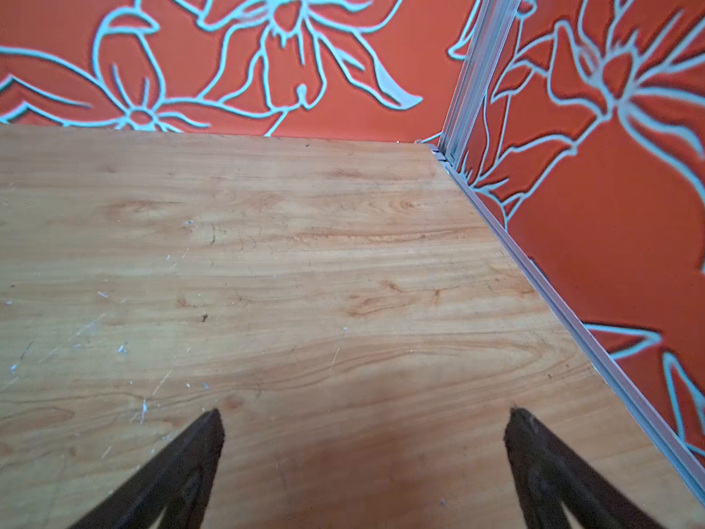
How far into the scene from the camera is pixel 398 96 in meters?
0.444

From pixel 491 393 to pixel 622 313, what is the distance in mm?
187

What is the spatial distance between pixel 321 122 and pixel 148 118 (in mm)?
230

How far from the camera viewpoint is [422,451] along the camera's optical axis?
0.172m

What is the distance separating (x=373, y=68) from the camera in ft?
1.353

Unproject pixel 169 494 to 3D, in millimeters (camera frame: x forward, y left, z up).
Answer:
(74, 43, -51)

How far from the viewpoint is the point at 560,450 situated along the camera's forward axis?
7.2 centimetres

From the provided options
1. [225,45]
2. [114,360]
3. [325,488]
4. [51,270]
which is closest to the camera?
[325,488]

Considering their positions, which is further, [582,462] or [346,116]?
[346,116]

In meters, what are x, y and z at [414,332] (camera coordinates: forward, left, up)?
(0.225, -0.048, -0.048)

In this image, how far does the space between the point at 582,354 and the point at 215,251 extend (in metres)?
0.310

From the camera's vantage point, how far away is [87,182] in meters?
0.296

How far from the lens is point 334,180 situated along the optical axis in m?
0.356

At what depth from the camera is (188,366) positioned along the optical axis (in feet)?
0.624

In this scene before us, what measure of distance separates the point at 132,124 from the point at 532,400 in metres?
0.531

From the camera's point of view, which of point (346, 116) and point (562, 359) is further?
point (346, 116)

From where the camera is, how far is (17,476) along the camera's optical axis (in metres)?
0.147

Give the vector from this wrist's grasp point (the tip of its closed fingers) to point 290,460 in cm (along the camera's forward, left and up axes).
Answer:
(6.7, 3.6, -5.0)

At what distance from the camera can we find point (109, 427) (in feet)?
0.537

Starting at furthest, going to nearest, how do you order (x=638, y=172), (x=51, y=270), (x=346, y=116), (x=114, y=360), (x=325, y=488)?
(x=346, y=116), (x=638, y=172), (x=51, y=270), (x=114, y=360), (x=325, y=488)

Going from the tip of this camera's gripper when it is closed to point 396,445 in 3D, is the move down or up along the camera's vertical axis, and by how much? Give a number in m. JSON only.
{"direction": "down", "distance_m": 0.050}

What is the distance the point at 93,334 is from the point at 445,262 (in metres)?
0.273

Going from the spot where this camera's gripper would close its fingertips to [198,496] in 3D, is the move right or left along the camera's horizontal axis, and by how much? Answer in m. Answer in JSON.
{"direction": "left", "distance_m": 0.045}

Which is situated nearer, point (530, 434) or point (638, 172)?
point (530, 434)

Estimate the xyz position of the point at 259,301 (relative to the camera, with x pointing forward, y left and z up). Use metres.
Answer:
(0.228, 0.069, -0.026)

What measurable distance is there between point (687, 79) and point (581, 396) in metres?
0.247

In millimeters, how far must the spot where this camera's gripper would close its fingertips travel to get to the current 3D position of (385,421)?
96
